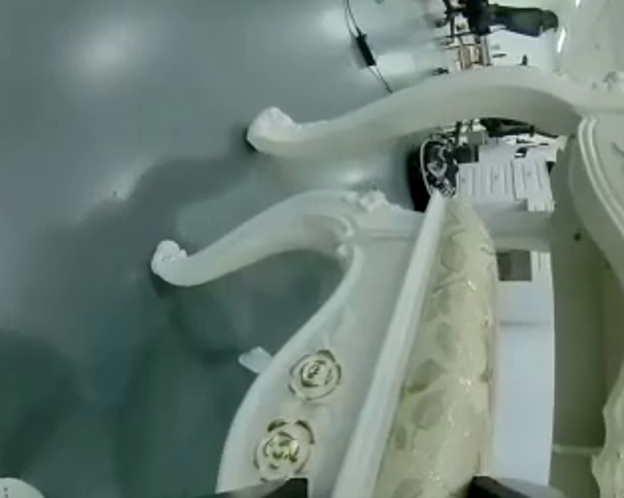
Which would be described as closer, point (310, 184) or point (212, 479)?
point (212, 479)

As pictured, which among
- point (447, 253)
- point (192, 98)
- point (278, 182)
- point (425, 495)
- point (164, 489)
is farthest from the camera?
point (278, 182)

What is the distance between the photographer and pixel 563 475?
0.908 feet

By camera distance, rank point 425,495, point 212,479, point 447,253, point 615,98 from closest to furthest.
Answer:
point 425,495, point 447,253, point 615,98, point 212,479

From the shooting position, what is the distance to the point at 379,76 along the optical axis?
125.2 cm

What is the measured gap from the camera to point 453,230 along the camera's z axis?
0.383ft

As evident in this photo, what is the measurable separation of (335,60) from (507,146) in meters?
2.02

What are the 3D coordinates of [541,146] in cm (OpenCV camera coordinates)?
(177.4, -96.6, 207.1)

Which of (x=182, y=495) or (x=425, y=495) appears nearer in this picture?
(x=425, y=495)

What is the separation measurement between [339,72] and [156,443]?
3.559ft

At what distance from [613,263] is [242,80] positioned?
710mm

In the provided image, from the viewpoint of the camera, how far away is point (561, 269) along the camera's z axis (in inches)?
18.31

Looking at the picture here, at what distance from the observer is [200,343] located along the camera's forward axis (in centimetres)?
49.1

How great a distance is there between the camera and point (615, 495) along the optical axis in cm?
9.1

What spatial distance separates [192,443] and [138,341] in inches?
7.41

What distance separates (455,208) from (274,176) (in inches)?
23.57

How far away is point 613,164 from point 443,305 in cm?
27.4

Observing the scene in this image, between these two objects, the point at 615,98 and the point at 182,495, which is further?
the point at 182,495

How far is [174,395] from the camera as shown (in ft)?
1.43

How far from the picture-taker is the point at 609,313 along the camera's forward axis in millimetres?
350

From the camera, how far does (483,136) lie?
2428 mm

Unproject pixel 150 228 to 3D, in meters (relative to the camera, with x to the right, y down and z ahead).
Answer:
(-0.242, -0.039, 0.463)

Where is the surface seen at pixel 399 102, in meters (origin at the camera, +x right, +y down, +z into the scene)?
(0.116, -0.217, 0.429)
